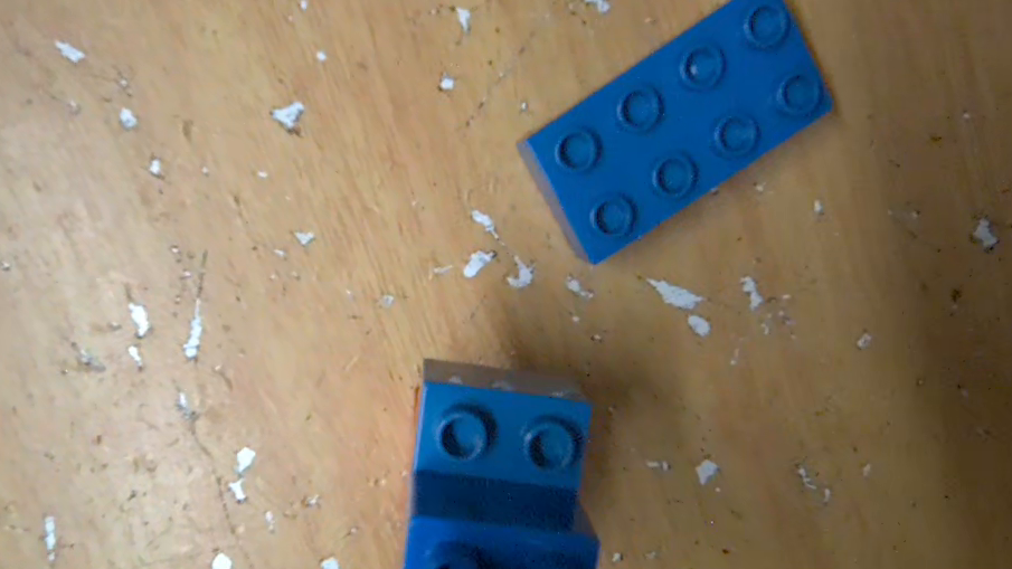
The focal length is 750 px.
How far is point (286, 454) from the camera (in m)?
0.196
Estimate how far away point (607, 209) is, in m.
0.169
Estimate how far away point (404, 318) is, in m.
0.191
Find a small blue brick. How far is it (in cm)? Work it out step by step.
Pixel: (702, 110)
Edge pixels: (554, 208), (803, 41)
Size in pixels = √((803 - 554)² + (208 - 41)²) = 300 px
True size ≈ 6.3 cm
Distance = focal length · true size / size in pixels = 750 · 6.3 / 300 = 15.8 cm
